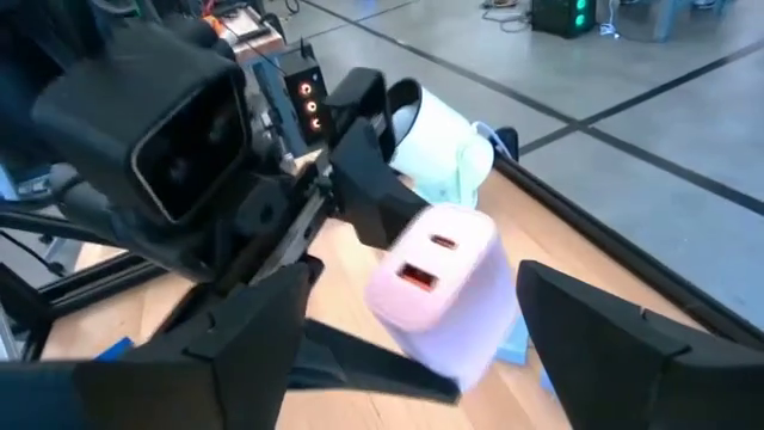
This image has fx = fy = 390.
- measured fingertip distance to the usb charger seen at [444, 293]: 0.01 meters
